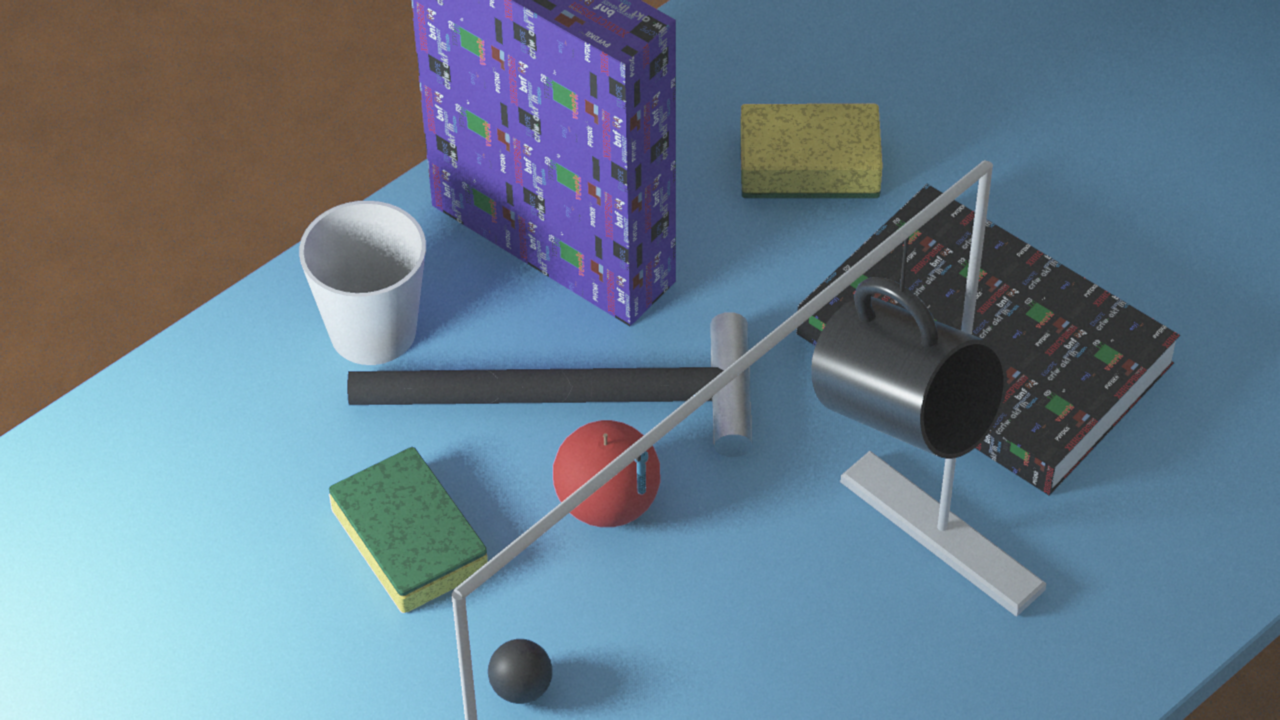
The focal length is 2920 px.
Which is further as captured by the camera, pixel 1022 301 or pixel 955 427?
pixel 1022 301

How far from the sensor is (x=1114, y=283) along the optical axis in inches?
84.69

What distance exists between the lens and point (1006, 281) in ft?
6.93

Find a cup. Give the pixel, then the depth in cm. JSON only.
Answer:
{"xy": [366, 264], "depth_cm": 212.1}

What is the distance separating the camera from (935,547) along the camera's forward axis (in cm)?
199.4

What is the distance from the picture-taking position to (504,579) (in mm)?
1993

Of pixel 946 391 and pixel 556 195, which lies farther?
pixel 556 195

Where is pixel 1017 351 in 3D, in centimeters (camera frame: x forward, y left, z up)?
(207.1, -26.7, 0.6)

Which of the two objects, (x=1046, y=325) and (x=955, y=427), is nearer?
(x=955, y=427)

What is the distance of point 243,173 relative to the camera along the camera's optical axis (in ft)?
10.05

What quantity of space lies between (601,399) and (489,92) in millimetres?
230

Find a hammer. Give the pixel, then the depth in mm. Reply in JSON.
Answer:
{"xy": [583, 386], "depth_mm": 2067}

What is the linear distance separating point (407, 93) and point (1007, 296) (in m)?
1.18

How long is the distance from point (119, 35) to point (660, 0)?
59.3cm

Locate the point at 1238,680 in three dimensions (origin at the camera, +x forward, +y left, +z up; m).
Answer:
(2.664, -0.545, -0.292)

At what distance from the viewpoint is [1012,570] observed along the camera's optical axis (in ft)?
6.49

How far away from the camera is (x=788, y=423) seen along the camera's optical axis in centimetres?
207.4

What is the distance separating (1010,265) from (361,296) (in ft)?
1.55

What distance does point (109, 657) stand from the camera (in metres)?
1.96
